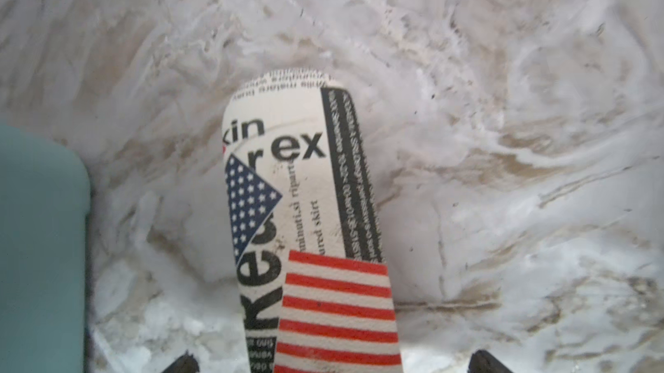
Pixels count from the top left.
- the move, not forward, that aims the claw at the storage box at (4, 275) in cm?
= left by 12.9; up by 1.8
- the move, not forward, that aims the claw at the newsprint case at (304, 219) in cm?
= left by 1.1; up by 3.5
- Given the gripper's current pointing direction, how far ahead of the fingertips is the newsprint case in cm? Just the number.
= 3.5
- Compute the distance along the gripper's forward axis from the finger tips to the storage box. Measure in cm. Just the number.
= 2.5
